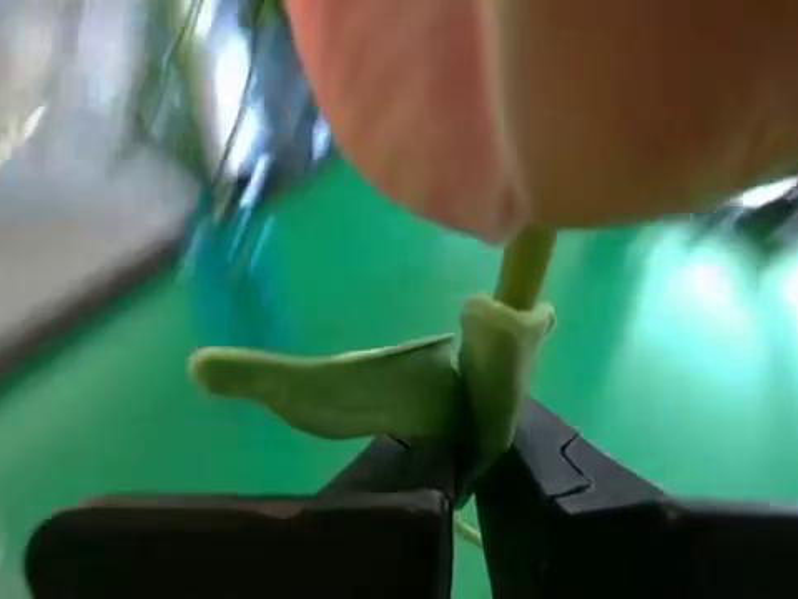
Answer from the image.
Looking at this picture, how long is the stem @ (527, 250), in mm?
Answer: 12 mm
